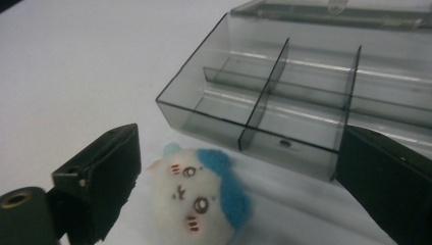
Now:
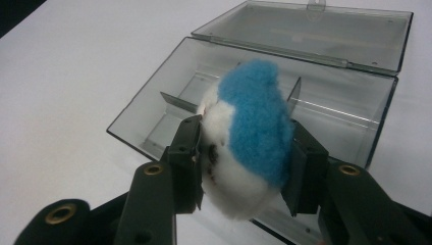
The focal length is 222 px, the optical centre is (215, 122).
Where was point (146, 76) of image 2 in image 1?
[168, 62]
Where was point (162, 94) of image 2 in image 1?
[205, 70]
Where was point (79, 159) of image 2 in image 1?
hidden
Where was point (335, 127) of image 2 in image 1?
[401, 94]
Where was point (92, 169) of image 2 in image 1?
hidden
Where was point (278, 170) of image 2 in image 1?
moved
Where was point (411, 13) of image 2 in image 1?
out of view
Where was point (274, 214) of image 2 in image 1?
hidden
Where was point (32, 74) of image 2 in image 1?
[13, 67]
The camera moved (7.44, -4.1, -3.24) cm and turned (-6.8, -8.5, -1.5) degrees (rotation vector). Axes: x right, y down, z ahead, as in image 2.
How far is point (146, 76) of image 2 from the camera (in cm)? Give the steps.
Same point in image 1: (168, 62)
Lens distortion: small
With the camera's turn undone = (168, 62) rotated by (6.8, 8.5, 1.5) degrees = (202, 33)
Shift in x = 202 − 146 = 56 px
Pixels from centre = 202 − 215 = -13 px
Depth = (focal length × move right − pixels from centre × move ahead) ÷ shift = (222 × 7.44 − (-13) × (-3.24)) ÷ 56 = (1651.68 − 42.12) ÷ 56 = 1609.56 ÷ 56 = 28.7 cm
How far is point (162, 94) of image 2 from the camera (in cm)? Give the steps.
Same point in image 1: (205, 70)
Lens distortion: small
With the camera's turn undone = (205, 70) rotated by (6.8, 8.5, 1.5) degrees = (240, 41)
Shift in x = 240 − 162 = 78 px
Pixels from centre = 240 − 215 = 25 px
Depth = (focal length × move right − pixels from centre × move ahead) ÷ shift = (222 × 7.44 − 25 × (-3.24)) ÷ 78 = (1651.68 − (-81)) ÷ 78 = 1732.68 ÷ 78 = 22.2 cm
